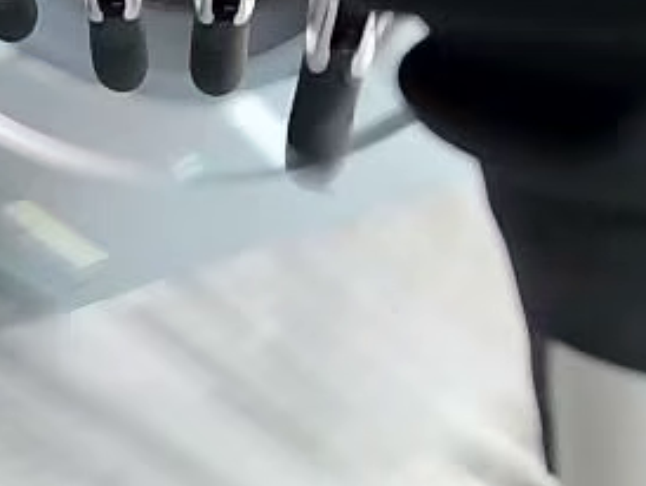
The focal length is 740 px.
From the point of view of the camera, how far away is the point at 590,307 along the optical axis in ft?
0.226

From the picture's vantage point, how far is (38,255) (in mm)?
563

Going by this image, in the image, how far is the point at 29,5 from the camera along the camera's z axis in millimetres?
161

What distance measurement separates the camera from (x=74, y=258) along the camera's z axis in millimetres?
593

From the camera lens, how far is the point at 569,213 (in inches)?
2.57

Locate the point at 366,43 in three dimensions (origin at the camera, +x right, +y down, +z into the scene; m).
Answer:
(0.009, -0.040, 0.149)

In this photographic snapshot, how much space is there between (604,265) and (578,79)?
0.051 feet

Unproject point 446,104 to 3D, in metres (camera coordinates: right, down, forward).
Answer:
(0.011, -0.013, 0.069)

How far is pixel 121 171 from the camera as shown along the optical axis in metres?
0.515

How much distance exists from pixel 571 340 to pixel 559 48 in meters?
0.027

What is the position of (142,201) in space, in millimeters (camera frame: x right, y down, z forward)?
(-136, -30, 544)

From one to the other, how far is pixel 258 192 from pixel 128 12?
13.95 inches

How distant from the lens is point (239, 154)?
0.488 meters

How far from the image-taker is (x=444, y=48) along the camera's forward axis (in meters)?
0.067

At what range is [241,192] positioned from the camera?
1.707 ft
